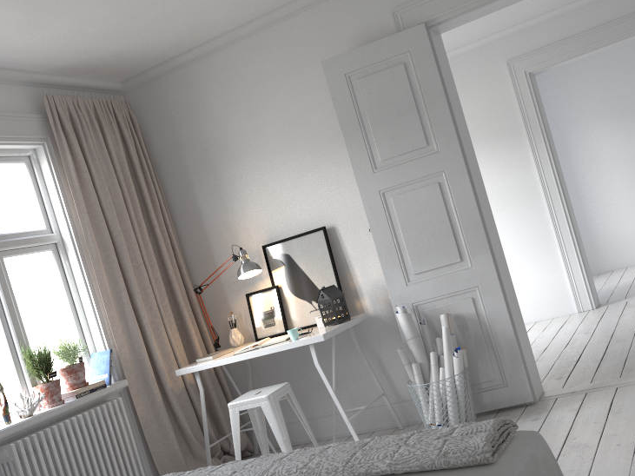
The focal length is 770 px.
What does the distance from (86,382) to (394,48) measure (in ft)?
8.78

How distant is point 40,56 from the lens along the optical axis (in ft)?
15.1

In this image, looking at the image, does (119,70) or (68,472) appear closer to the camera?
(68,472)

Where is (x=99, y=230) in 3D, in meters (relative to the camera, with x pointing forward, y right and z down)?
(4.89, -1.36, -0.04)

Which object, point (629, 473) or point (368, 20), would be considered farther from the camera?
point (368, 20)

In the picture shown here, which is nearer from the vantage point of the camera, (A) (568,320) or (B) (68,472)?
(B) (68,472)

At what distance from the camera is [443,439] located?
2.16 meters

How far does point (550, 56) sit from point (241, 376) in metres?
4.19

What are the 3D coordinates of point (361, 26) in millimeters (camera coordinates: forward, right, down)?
(4793, 274, -1298)

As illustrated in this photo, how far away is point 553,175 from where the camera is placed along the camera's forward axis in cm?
729

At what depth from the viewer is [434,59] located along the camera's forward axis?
456 centimetres

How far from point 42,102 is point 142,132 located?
822 mm

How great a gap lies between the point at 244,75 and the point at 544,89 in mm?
5889

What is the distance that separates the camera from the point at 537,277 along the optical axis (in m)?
7.46

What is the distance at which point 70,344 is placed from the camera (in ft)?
14.7

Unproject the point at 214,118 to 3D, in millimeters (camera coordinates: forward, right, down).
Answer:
(5332, -697, -813)

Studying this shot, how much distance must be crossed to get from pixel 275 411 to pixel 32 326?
4.93 feet

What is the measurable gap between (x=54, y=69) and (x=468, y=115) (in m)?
4.13

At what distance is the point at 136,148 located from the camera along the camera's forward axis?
5459 mm

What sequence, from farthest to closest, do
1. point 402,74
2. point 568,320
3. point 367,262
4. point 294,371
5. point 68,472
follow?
1. point 568,320
2. point 294,371
3. point 367,262
4. point 402,74
5. point 68,472

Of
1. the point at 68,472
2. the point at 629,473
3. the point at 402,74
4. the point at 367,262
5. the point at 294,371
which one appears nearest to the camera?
the point at 629,473

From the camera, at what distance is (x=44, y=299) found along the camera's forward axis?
15.3 ft

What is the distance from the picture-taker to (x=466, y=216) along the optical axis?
179 inches
